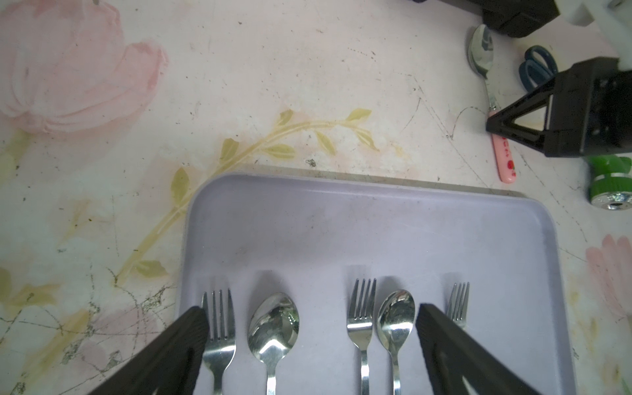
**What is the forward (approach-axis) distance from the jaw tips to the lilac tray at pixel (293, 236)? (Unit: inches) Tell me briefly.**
About 4 inches, forward only.

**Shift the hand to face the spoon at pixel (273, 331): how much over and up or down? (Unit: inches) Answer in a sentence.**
Slide 1 inch to the left and 3 inches down.

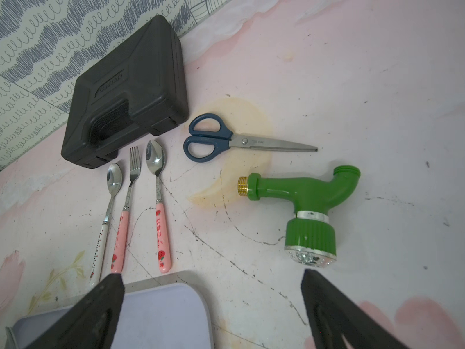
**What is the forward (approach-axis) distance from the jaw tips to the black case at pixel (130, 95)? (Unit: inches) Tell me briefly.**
About 10 inches, forward only.

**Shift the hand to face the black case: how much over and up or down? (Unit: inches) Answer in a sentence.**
Slide 5 inches to the left and 2 inches up.

